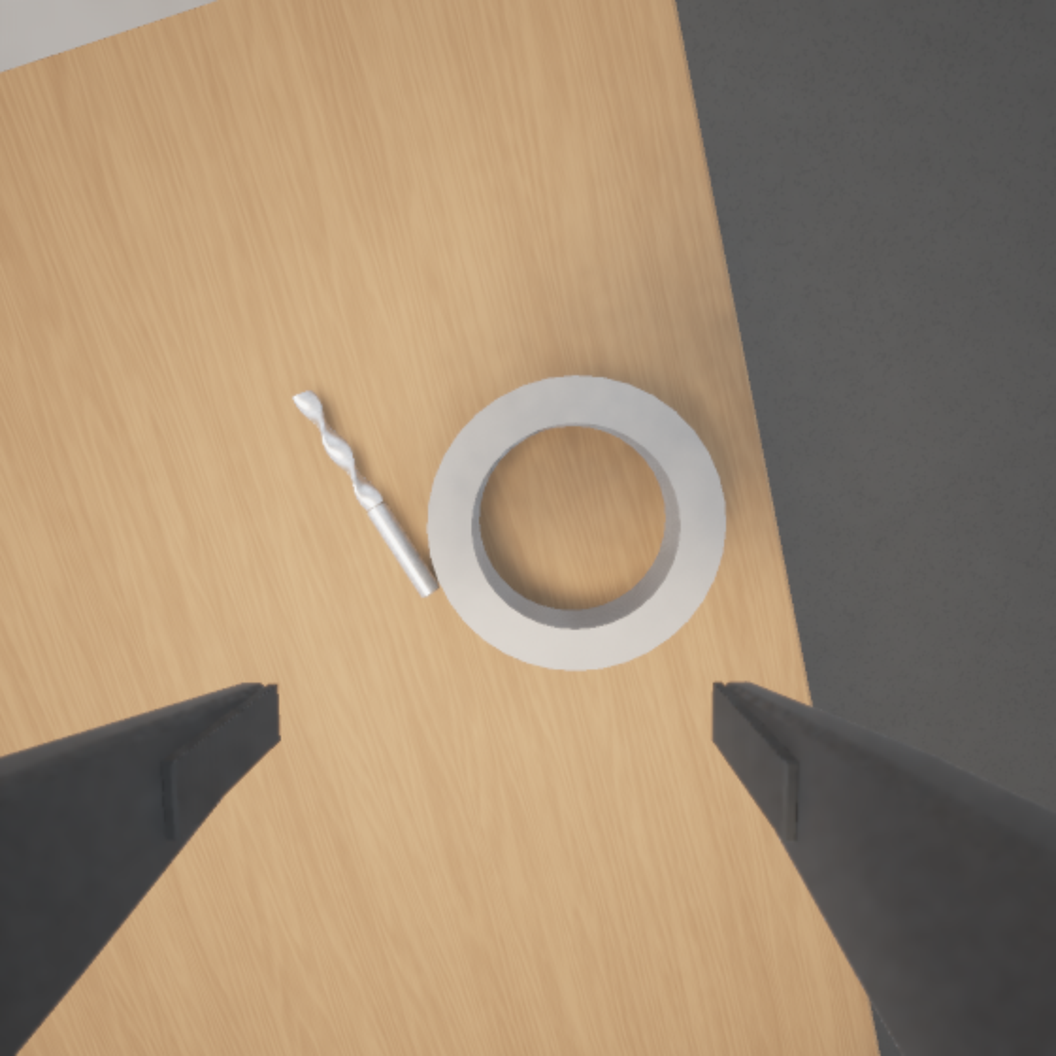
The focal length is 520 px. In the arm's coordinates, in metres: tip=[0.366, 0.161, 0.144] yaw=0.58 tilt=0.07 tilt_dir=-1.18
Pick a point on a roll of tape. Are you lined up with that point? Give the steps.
Roll of tape: at (623, 615)
Where the gripper would land: (516, 591)
Gap right in the picture ≈ 0.041 m
Gap up in the picture ≈ -0.003 m
Picture right, in the arm's axes = (cos(yaw), sin(yaw)) = (cos(0.58), sin(0.58)) = (0.836, 0.548)
Picture up, in the arm's axes = (-sin(yaw), cos(yaw)) = (-0.548, 0.836)
Move = gap right × picture right + gap up × picture up = 0.041 × (0.836, 0.548) + (-0.003) × (-0.548, 0.836) = (0.036, 0.020) m
Goal = tip + move = (0.366, 0.161) + (0.036, 0.020) = (0.402, 0.181) m
Length of the move = √(0.036² + 0.020²) = 0.041 m
Lined up (within 0.02 m)? 0.041 ≥ 0.02, so no
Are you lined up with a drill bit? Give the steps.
Drill bit: at (370, 498)
Where the gripper would land: (516, 591)
Gap right in the picture ≈ -0.057 m
Gap up in the picture ≈ 0.040 m
Picture right, in the arm's axes = (cos(yaw), sin(yaw)) = (cos(0.58), sin(0.58)) = (0.836, 0.548)
Picture up, in the arm's axes = (-sin(yaw), cos(yaw)) = (-0.548, 0.836)
Move = gap right × picture right + gap up × picture up = -0.057 × (0.836, 0.548) + 0.040 × (-0.548, 0.836) = (-0.070, 0.002) m
Goal = tip + move = (0.366, 0.161) + (-0.070, 0.002) = (0.296, 0.163) m
Length of the move = √((-0.070)² + 0.002²) = 0.070 m
Lined up (within 0.02 m)? 0.070 ≥ 0.02, so no
